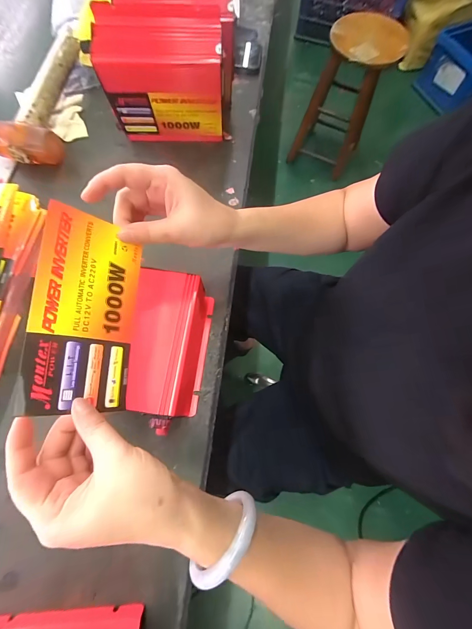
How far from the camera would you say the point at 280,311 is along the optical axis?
0.57m

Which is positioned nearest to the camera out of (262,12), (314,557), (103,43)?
(314,557)

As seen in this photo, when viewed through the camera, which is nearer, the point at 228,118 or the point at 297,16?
the point at 228,118

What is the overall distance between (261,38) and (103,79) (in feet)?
1.30

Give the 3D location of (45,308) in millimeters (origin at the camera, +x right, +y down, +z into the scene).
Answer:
(-146, -4, 207)

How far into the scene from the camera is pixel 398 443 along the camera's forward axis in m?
0.21

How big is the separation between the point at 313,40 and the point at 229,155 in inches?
69.87

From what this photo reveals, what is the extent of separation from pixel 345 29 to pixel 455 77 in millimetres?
700

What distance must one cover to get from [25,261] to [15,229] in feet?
0.15

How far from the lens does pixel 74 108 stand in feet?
1.66

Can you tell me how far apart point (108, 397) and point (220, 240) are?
0.19 meters

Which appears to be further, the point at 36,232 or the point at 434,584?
the point at 36,232

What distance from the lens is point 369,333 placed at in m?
0.27

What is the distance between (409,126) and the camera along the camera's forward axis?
1458mm

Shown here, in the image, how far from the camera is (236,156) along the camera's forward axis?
486mm

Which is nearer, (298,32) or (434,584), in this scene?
(434,584)

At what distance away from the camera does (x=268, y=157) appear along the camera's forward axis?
171.5 cm

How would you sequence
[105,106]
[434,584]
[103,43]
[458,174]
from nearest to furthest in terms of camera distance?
[434,584] < [458,174] < [103,43] < [105,106]

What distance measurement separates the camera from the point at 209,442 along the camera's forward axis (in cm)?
33.8

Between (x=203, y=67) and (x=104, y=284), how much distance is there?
32.8 centimetres

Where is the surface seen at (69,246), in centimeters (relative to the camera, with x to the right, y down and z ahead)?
(-13.8, -5.6, 22.6)

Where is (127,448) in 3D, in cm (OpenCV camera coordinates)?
(-8.0, 9.9, 19.5)

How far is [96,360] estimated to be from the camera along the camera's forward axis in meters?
0.23
